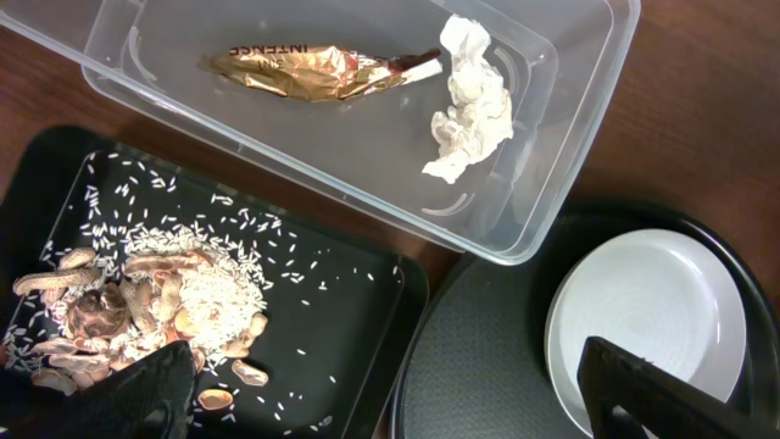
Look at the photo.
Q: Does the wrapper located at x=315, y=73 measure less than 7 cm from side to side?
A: yes
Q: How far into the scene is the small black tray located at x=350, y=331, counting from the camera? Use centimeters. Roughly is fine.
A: 31 cm
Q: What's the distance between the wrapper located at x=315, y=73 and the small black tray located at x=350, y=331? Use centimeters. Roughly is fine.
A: 19 cm
